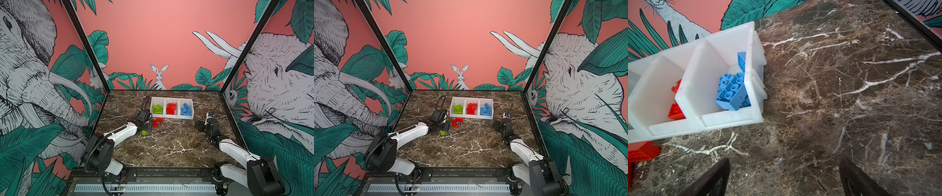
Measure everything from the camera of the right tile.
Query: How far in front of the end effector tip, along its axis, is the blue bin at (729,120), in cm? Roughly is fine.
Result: 9cm
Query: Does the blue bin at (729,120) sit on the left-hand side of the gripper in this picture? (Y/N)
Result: Y
